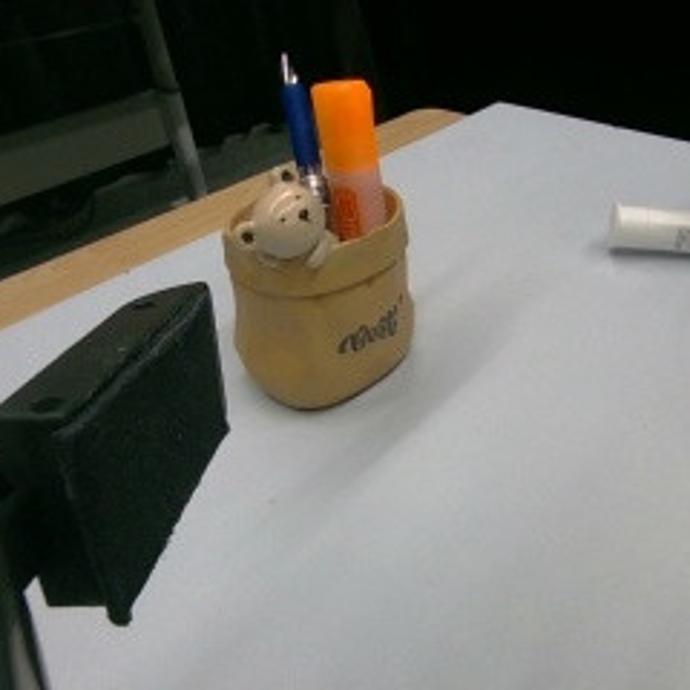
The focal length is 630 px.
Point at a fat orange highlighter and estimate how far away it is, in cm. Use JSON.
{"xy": [340, 96], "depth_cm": 25.6}
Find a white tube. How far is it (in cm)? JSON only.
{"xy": [668, 231], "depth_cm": 36.5}
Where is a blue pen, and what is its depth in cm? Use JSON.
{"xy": [300, 113], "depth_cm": 28.2}
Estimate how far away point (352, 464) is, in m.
0.256
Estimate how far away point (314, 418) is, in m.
0.279
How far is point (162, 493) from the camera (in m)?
0.083
